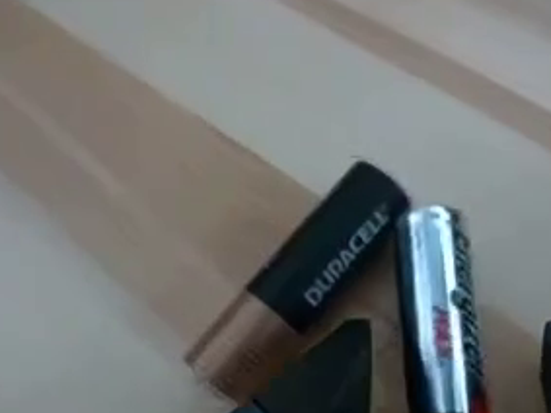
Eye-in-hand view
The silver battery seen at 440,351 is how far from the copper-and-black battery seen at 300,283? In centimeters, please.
They're about 2.6 cm apart.
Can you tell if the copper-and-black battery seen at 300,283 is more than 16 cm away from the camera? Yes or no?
No.
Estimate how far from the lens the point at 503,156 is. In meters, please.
About 0.122 m from the camera.
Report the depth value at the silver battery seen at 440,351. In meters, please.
That's 0.097 m.
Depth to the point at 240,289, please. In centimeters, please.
12.3 cm or so.
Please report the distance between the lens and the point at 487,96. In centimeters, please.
Approximately 12.9 cm.
